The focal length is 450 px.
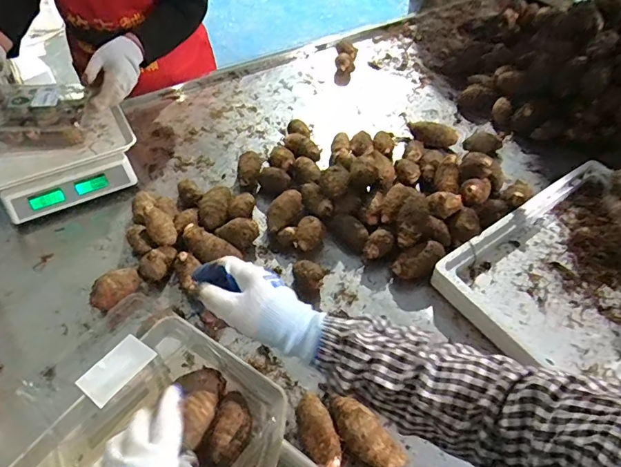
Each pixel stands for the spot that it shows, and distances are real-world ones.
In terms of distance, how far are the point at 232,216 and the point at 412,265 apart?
1.114 ft

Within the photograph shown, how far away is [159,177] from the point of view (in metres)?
0.944

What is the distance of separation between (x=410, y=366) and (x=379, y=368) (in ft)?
0.095

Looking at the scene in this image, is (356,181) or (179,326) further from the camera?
(356,181)

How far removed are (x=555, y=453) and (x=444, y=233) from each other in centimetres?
52.7

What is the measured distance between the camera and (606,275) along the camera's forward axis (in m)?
0.770

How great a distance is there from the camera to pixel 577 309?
72.3 centimetres

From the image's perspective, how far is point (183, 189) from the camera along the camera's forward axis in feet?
2.868

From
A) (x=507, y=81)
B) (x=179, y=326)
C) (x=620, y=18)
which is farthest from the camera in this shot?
(x=507, y=81)

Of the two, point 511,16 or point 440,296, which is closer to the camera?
point 440,296

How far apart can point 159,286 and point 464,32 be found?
1.154 m

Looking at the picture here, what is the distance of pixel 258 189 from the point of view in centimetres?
91.6

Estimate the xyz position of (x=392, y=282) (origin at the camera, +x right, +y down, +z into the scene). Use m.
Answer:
(0.142, 0.085, 0.777)

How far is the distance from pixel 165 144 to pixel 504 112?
0.793 meters

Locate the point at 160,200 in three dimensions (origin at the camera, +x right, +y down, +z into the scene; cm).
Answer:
(-28.1, -6.1, 84.4)

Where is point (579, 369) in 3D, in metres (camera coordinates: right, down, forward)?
(0.395, 0.199, 0.662)

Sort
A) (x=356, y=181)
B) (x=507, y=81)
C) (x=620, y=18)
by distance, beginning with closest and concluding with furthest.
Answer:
(x=356, y=181)
(x=620, y=18)
(x=507, y=81)

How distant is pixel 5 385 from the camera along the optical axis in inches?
25.68

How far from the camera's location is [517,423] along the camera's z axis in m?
0.358

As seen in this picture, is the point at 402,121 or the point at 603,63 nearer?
the point at 603,63

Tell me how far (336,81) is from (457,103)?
318 mm

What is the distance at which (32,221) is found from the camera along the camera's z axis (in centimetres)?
85.7

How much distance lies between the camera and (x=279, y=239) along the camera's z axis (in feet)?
2.717
